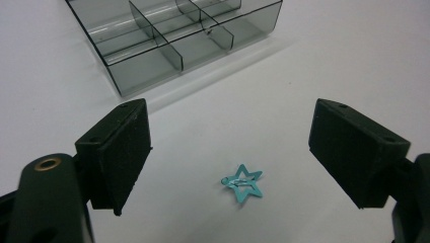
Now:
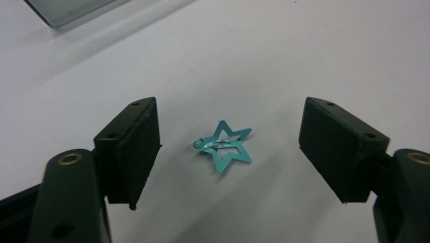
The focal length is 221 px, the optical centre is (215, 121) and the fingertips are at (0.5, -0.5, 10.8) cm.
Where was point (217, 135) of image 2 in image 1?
[238, 175]
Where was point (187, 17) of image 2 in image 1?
[213, 92]
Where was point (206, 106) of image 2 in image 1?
[229, 154]
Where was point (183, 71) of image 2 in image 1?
[211, 129]
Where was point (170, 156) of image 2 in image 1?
[203, 189]
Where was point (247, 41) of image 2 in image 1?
[257, 109]
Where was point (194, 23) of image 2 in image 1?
[218, 96]
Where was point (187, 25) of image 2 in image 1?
[213, 97]
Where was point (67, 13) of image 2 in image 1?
[131, 87]
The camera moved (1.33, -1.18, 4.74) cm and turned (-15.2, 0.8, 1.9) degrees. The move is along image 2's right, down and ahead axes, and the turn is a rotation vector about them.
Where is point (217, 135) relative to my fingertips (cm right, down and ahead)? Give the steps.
Match in image 1: (238, 175)
Lens distortion: small
With the camera's turn undone = (238, 175) rotated by (15.2, -0.8, -1.9) degrees = (235, 115)
Parallax in y = 115 − 135 = -20 px
Pixels from centre = 115 − 121 = -6 px
Depth = (focal length × move down − pixels from centre × move ahead) ÷ parallax = (221 × (-1.18) − (-6) × 4.74) ÷ (-20) = (-260.78 − (-28.44)) ÷ (-20) = -232.34 ÷ (-20) = 11.6 cm
Right of the camera = (x − centre x) × depth ÷ focal length = (217 − 215) × 11.6 ÷ 221 = 0.1 cm
Down from the camera = (y − centre y) × depth ÷ focal length = (135 − 121) × 11.6 ÷ 221 = 0.7 cm
Offset = (right, down, depth) − fingertips = (0.1, 0.7, 11.6) − (0.5, -0.5, 10.8) = (-0.4, 1.2, 0.8) cm
Between the fingers? maybe
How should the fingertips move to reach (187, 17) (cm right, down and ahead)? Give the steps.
Match in image 1: (213, 92)
Lens distortion: small
With the camera's turn undone = (213, 92) rotated by (15.2, -0.8, -1.9) degrees = (208, 29)
Parallax in x = 208 − 187 = 21 px
Pixels from centre = 208 − 215 = -7 px
Depth = (focal length × move right − pixels from centre × move ahead) ÷ parallax = (221 × 1.33 − (-7) × 4.74) ÷ 21 = (293.93 − (-33.18)) ÷ 21 = 327.11 ÷ 21 = 15.6 cm
Right of the camera = (x − centre x) × depth ÷ focal length = (187 − 215) × 15.6 ÷ 221 = -2.0 cm
Down from the camera = (y − centre y) × depth ÷ focal length = (17 − 121) × 15.6 ÷ 221 = -7.3 cm
Offset = (right, down, depth) − fingertips = (-2.0, -7.3, 15.6) − (0.5, -0.5, 10.8) = (-2.5, -6.8, 4.8) cm
Between the fingers? no
